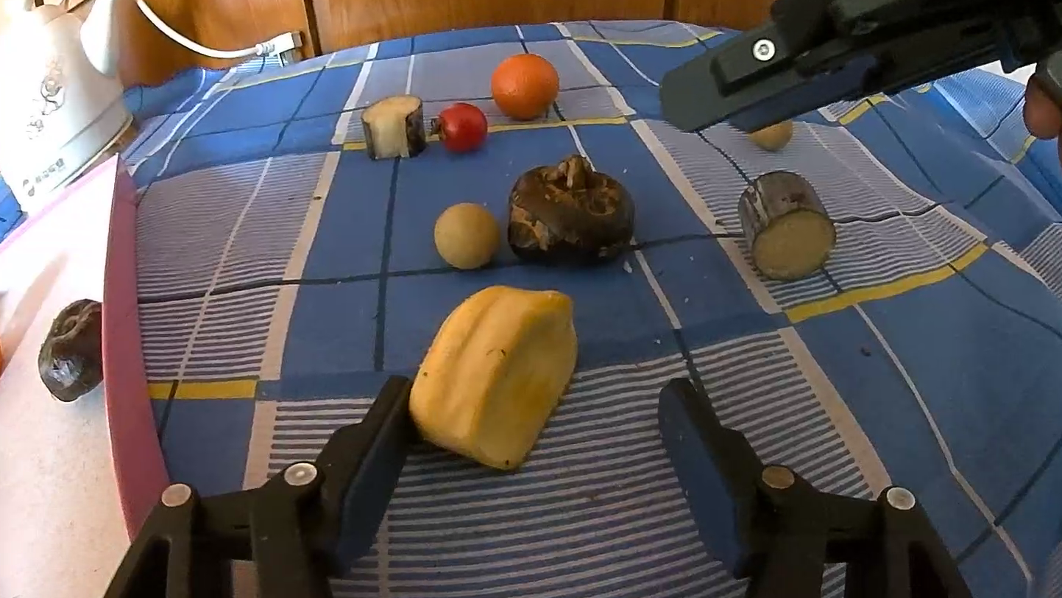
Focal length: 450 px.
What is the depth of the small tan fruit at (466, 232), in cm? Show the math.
True size: about 2.3 cm
Opposite edges: (466, 202), (466, 269)
Apparent size = 269 - 202 = 67 px
Depth = focal length * true size / apparent size = 450 * 2.3 / 67 = 15.4 cm
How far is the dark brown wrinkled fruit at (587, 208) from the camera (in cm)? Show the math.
True size: about 4.4 cm
Opposite edges: (509, 207), (633, 210)
Apparent size = sqrt((633 - 509)^2 + (210 - 207)^2) = 124 px
Depth = focal length * true size / apparent size = 450 * 4.4 / 124 = 16.0 cm
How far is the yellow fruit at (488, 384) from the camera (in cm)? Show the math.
True size: about 4.2 cm
Opposite edges: (455, 451), (535, 292)
Apparent size = sqrt((535 - 455)^2 + (451 - 292)^2) = 178 px
Depth = focal length * true size / apparent size = 450 * 4.2 / 178 = 10.6 cm
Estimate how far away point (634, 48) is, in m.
0.353
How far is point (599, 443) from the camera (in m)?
0.111
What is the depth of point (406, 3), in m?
0.382
